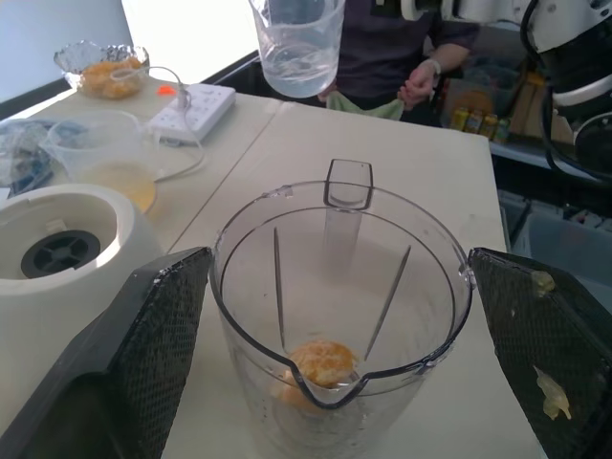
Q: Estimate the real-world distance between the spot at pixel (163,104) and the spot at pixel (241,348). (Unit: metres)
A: Measured in 3D, the distance from the spot at pixel (163,104) to the spot at pixel (241,348) is 0.64 m.
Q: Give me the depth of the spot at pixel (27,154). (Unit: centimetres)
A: The camera sees the spot at pixel (27,154) at a depth of 49 cm.
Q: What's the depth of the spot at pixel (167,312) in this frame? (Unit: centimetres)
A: The camera is separated from the spot at pixel (167,312) by 7 cm.
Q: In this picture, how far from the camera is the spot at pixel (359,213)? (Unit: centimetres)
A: The distance from the camera to the spot at pixel (359,213) is 24 cm.
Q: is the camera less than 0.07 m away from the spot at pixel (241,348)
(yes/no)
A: no
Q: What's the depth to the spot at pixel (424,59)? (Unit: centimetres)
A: Seen from the camera, the spot at pixel (424,59) lies at a depth of 106 cm.
